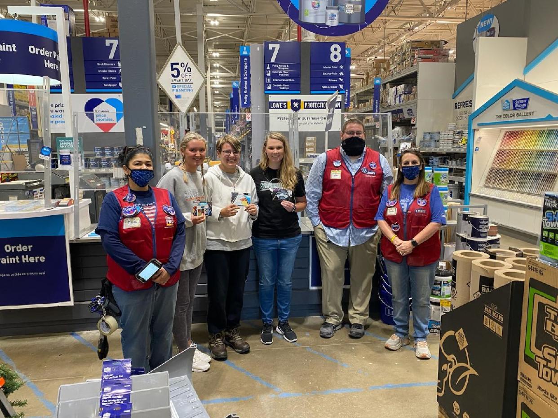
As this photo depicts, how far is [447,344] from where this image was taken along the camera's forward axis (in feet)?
6.07

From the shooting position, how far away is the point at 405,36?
16.6m

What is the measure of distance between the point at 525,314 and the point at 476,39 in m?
8.61

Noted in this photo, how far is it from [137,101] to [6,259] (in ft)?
5.63

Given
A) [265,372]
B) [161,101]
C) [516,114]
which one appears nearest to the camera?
[265,372]

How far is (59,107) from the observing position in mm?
6258

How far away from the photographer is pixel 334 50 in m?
6.71

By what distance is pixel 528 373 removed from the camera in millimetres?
1381

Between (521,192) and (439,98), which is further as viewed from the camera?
(439,98)

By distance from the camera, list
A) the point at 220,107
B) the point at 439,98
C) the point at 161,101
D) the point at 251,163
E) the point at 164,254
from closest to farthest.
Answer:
the point at 164,254
the point at 251,163
the point at 439,98
the point at 161,101
the point at 220,107

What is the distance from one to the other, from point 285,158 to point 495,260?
178 cm

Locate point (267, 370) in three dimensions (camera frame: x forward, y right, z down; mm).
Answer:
(3008, -85, 1198)

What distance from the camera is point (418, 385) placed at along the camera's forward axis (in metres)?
2.82

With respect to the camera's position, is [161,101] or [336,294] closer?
[336,294]

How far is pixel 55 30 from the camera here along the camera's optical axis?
4145 mm

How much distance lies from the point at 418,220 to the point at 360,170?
2.09 feet

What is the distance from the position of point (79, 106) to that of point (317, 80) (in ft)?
13.7

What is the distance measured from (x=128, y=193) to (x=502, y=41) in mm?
7943

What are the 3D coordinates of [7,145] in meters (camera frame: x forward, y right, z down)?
(3.65, -2.45, -0.57)

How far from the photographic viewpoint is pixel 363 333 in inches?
139

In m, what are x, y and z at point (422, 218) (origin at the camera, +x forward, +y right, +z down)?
(3.00, 1.06, 0.07)

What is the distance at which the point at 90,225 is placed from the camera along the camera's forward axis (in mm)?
3951
